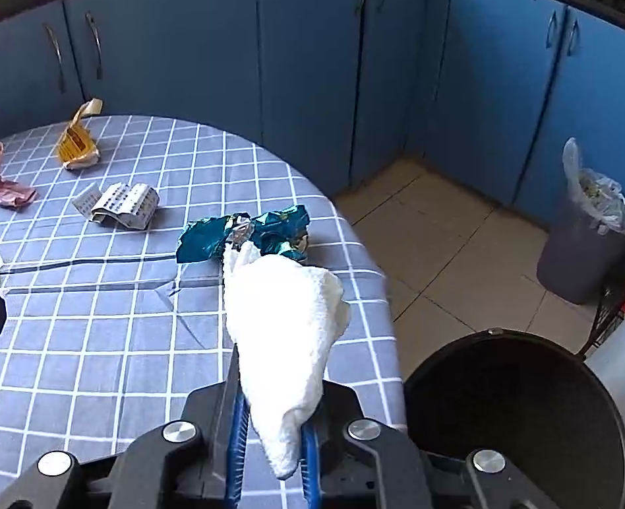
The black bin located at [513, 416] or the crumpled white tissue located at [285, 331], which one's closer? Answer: the crumpled white tissue
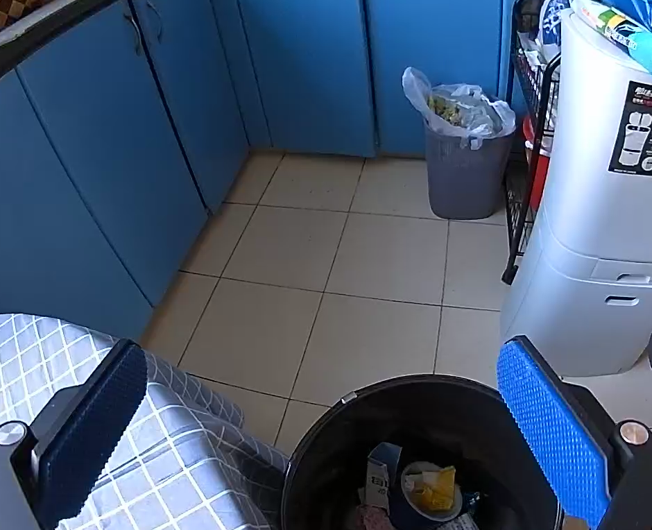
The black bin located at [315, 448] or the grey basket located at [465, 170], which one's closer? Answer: the black bin
